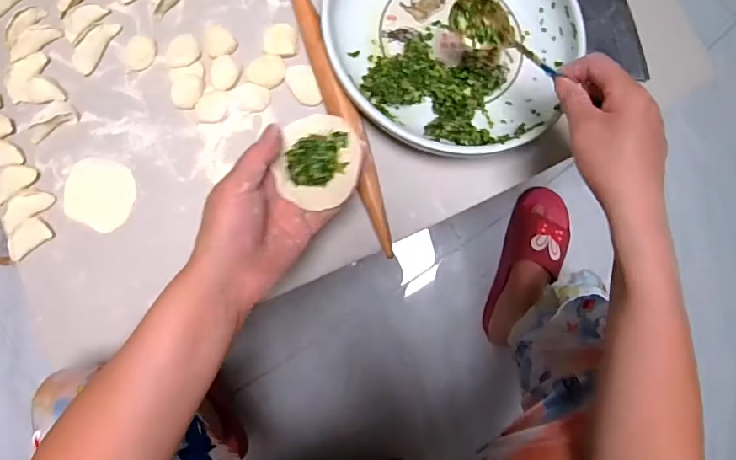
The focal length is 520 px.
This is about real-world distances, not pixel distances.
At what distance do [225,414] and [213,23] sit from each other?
54.5 cm

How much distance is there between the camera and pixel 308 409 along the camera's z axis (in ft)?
2.655

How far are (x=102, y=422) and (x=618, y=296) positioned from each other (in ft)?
1.174

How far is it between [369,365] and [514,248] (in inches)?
11.52

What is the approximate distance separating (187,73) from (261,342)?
0.465 meters

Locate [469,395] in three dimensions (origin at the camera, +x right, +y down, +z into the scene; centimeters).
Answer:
(17.1, 25.9, 79.8)

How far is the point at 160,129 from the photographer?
0.487 meters

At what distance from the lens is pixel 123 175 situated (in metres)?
0.483

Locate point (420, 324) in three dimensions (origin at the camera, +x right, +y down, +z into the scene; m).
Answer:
(0.086, 0.147, 0.815)

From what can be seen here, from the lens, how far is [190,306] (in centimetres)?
31.6

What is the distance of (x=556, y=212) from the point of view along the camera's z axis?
789mm

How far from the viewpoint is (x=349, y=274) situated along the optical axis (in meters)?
0.821

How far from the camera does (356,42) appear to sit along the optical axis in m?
0.476

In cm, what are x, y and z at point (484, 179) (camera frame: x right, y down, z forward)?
(11.1, -4.6, 48.0)

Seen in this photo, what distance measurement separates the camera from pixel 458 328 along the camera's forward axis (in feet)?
2.664

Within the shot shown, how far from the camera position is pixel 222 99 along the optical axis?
0.478 metres

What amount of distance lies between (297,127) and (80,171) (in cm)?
26.4
